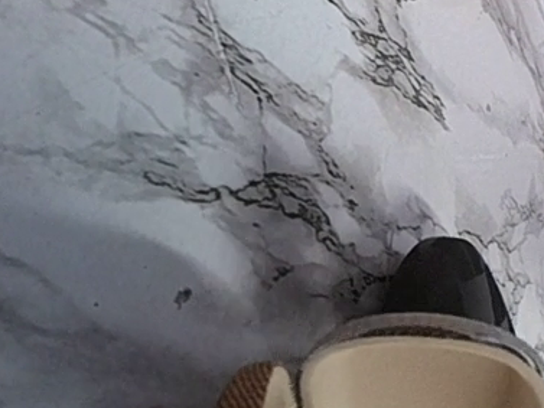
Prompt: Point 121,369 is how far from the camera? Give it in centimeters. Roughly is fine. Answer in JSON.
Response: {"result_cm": 10}

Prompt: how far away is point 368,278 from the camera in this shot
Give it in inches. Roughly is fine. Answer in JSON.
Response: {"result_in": 6}

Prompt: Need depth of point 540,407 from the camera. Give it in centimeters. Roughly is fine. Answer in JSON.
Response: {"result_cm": 9}

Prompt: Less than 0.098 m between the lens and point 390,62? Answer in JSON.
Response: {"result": false}

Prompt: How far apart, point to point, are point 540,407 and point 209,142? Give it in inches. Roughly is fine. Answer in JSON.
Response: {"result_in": 4}

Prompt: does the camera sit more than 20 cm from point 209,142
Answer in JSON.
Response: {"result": false}

